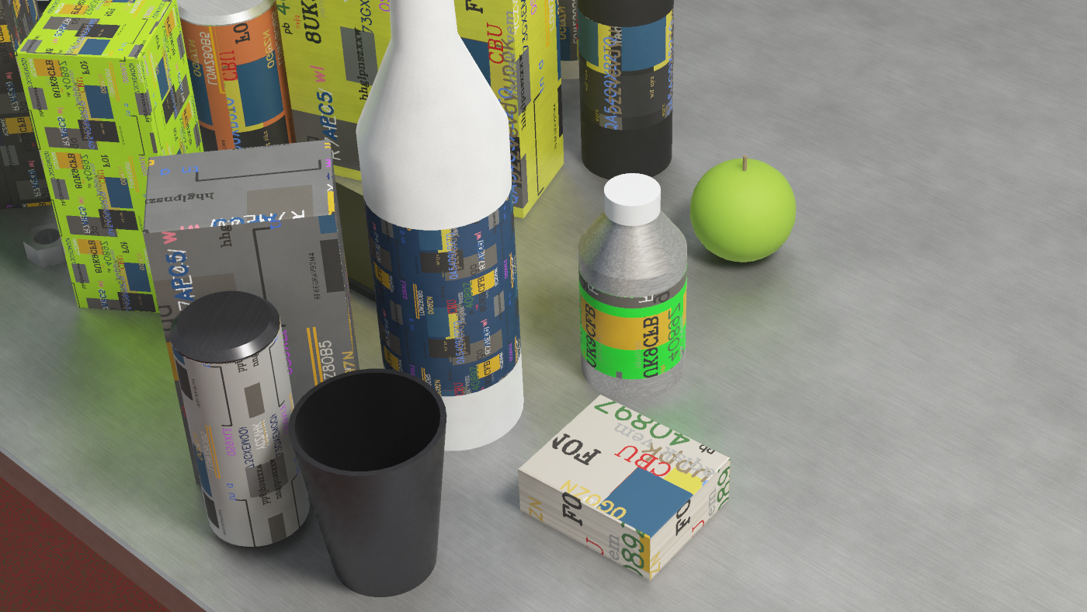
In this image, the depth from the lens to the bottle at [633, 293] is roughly 39 inches.
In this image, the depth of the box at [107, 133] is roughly 40 inches.
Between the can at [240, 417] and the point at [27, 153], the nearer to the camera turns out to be the can at [240, 417].
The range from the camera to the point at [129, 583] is 80 inches.
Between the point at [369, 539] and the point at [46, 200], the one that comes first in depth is the point at [369, 539].
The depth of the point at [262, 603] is 36 inches.
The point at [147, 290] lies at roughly 43 inches from the camera.
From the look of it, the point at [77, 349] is 42 inches from the camera.
